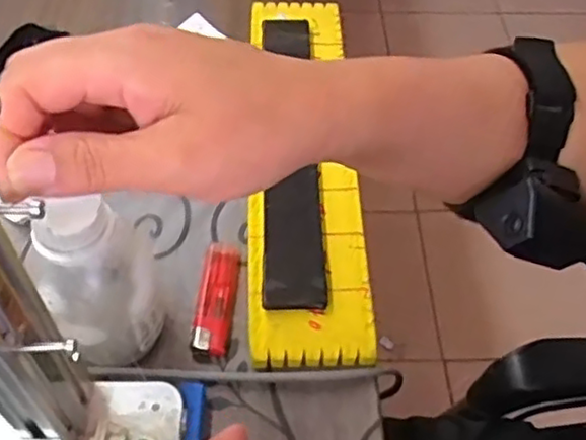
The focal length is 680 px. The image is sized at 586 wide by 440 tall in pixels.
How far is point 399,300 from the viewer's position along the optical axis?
43.81 inches

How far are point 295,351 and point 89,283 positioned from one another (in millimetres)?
135

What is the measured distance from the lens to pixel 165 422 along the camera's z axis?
390mm

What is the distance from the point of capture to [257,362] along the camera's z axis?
425 millimetres

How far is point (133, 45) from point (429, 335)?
0.961 metres

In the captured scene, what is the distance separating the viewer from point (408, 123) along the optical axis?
0.939 ft

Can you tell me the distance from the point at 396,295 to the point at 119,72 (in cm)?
92.0

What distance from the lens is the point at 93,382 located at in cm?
40.3

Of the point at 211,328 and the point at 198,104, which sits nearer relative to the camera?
the point at 198,104

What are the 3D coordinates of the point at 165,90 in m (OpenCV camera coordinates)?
(-0.045, -0.046, 0.237)

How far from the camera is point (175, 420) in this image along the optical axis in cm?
39.1

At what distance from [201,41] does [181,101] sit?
0.100ft

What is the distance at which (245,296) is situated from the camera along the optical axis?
45.9 cm

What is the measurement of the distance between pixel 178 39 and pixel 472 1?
1.671 meters

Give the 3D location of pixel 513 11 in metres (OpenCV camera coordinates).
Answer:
(0.504, -0.476, 1.509)

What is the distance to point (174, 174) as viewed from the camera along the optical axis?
0.789 feet

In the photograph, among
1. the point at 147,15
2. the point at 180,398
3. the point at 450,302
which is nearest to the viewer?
the point at 180,398

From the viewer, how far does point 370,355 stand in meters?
0.430

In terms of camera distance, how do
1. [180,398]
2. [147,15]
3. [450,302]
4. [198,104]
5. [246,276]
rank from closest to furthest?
[198,104] < [180,398] < [246,276] < [147,15] < [450,302]

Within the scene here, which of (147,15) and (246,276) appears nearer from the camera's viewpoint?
(246,276)

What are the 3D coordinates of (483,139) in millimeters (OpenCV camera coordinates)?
(88, -38, 311)

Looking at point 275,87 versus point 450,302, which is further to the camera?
point 450,302

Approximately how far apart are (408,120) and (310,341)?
0.192 m
